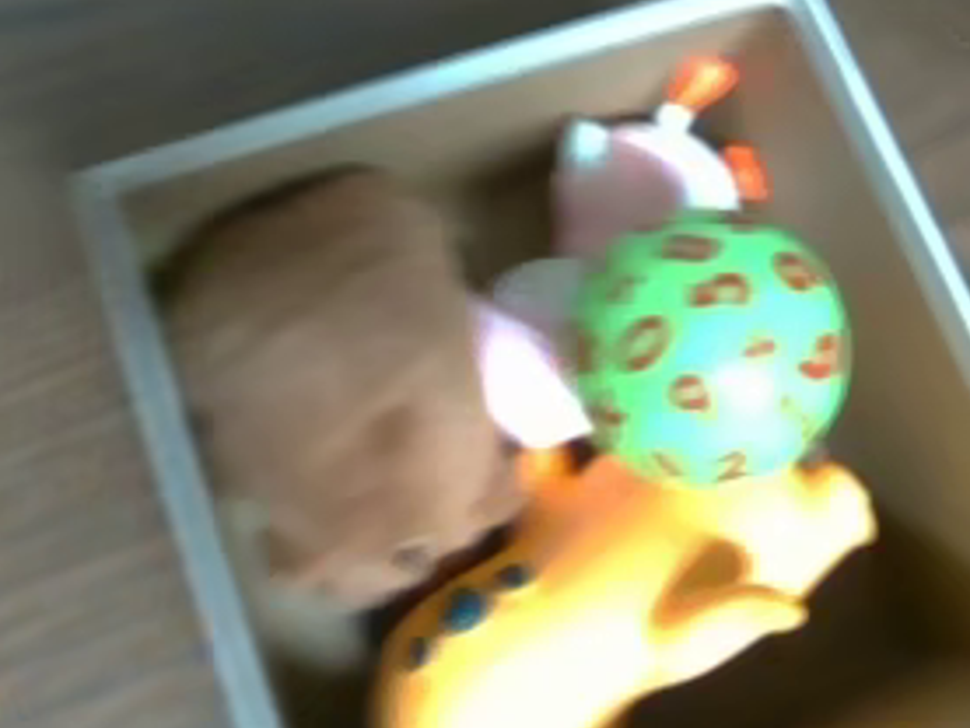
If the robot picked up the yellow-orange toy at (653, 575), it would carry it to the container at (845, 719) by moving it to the right in the frame.
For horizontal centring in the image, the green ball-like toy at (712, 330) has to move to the left.
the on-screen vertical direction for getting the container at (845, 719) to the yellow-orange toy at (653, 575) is up
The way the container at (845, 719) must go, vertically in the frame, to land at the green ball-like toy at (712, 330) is up.
